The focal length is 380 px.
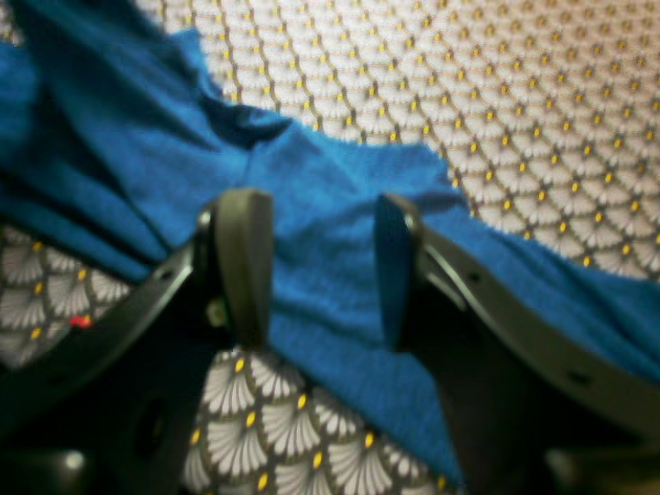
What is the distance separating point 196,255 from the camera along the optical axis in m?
0.082

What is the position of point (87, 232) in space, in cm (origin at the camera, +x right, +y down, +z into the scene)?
(-15.2, -0.9, 23.2)

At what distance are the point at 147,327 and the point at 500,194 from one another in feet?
0.866

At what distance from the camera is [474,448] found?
75mm

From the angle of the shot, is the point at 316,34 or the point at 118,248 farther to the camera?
the point at 316,34

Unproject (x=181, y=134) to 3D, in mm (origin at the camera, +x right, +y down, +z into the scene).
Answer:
(-108, -82, 270)

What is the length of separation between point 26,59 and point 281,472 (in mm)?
366

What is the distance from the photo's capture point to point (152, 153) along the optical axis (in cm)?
25.5

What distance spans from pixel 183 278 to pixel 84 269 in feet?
0.626

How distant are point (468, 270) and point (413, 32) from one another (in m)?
0.352

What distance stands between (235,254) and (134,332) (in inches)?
0.98

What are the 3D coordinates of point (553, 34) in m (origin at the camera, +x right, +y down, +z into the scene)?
(0.217, -0.208, 0.370)

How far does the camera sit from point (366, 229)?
237 mm

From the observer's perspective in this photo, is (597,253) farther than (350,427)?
Yes

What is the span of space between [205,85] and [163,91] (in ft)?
0.104

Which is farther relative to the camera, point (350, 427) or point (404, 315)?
point (350, 427)

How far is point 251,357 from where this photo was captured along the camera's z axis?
0.678 ft

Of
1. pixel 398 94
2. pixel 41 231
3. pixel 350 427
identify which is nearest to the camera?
pixel 350 427

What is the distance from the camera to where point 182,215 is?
23.5cm

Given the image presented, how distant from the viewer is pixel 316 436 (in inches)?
7.49

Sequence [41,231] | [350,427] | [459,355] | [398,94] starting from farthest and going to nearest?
[398,94] → [41,231] → [350,427] → [459,355]

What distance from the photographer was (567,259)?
0.240 m

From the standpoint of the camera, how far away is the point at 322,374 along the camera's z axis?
20.1 cm
